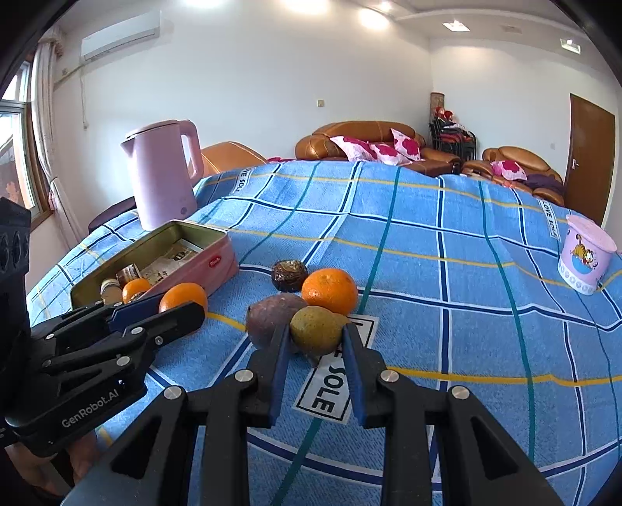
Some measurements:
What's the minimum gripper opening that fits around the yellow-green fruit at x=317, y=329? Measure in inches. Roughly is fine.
1 in
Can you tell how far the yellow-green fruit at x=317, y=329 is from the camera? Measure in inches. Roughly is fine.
4 in
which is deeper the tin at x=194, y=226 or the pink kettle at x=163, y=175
the pink kettle
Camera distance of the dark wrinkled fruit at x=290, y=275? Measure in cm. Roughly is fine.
23 cm
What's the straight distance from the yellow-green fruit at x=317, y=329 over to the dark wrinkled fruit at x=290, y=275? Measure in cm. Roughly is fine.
12 cm
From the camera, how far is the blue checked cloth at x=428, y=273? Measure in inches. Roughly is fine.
9 in
